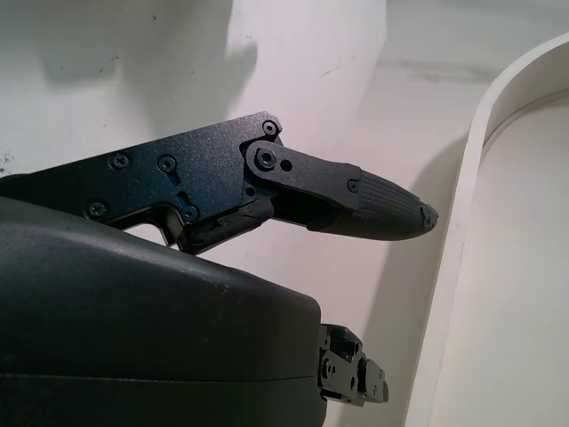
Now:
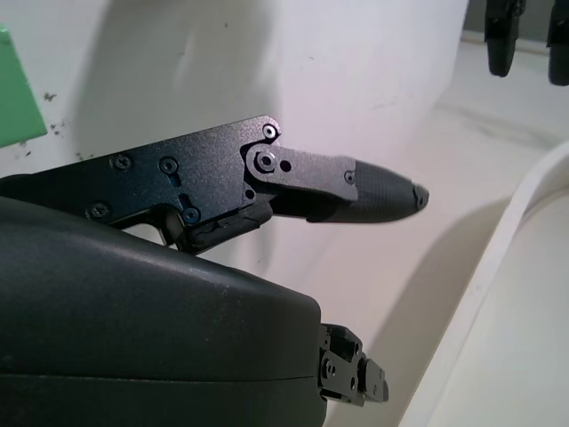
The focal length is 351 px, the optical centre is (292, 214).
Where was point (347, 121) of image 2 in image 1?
[298, 95]
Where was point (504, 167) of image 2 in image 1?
[452, 108]
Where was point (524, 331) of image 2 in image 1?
[505, 255]
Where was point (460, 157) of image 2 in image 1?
[410, 108]
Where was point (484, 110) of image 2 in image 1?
[421, 58]
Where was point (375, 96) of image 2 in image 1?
[319, 64]
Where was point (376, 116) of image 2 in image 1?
[324, 84]
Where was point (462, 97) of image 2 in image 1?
[398, 49]
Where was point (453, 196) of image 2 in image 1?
[412, 146]
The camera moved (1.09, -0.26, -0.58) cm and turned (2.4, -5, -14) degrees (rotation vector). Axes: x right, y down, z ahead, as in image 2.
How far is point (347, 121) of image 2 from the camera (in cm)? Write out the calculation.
Same point in image 1: (298, 95)
Lens distortion: small
Corrected for the turn = (298, 95) rotated by (-2.4, 5, 14) degrees = (355, 119)
Shift in x = 355 - 347 = 8 px, too small to triangulate
Estimated depth ≈ 54.2 cm
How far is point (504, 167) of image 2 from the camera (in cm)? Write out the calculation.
Same point in image 1: (452, 108)
Lens distortion: small
Corrected for the turn = (452, 108) rotated by (-2.4, 5, 14) degrees = (509, 166)
Shift in x = 509 - 504 = 5 px, too small to triangulate
Estimated depth ≈ 111.8 cm
